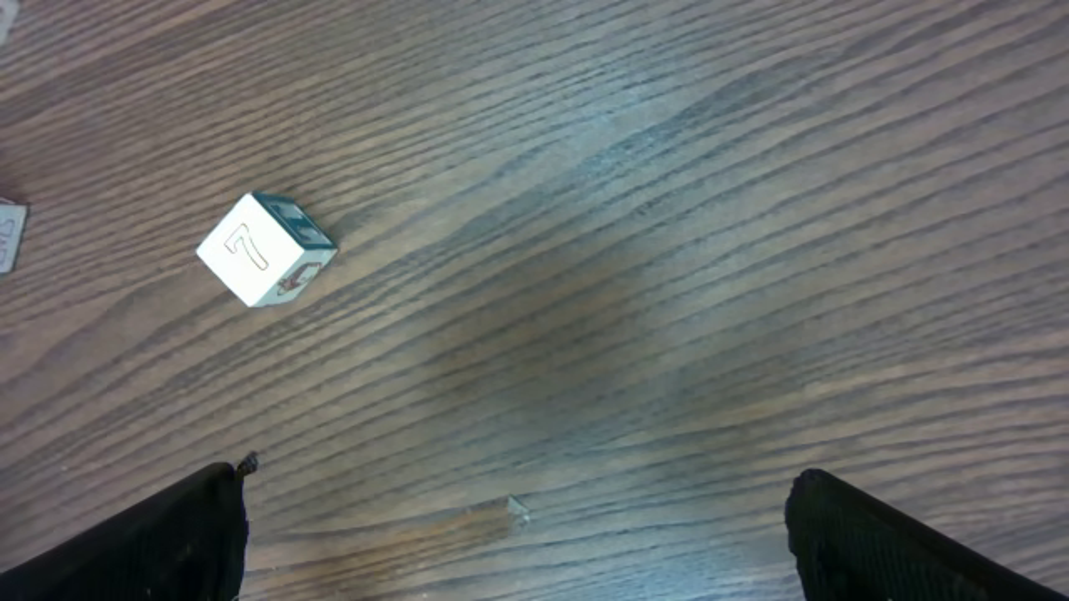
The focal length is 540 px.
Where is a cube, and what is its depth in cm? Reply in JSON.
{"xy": [264, 249], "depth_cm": 18.9}
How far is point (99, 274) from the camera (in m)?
0.23
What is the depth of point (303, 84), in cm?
21.2
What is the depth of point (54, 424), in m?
0.24
